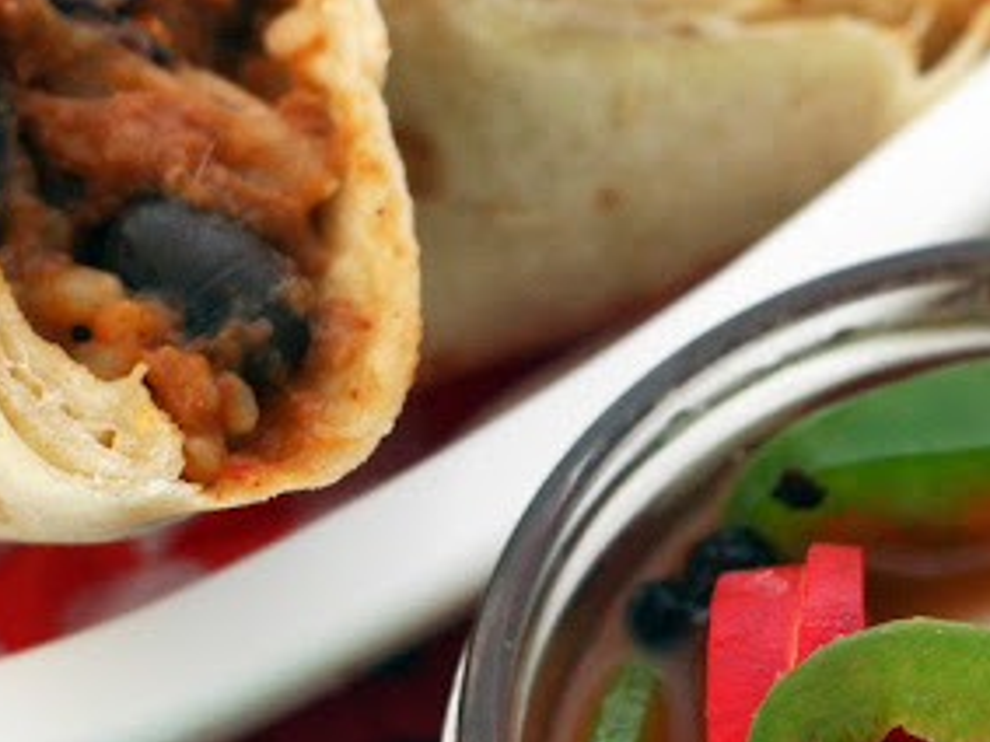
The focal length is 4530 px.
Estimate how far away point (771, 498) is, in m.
0.273
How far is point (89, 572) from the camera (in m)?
0.309
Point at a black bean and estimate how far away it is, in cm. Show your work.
Position in the image: (211, 278)
Edges: (120, 211), (306, 348)
Size in pixels = √((306 - 120)² + (348 - 211)²) = 231 px
Real size ≈ 1.4 cm
Distance from the camera = focal length × real size / size in pixels = 4530 × 1.4 / 231 = 27.5 cm
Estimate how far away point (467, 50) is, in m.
0.320
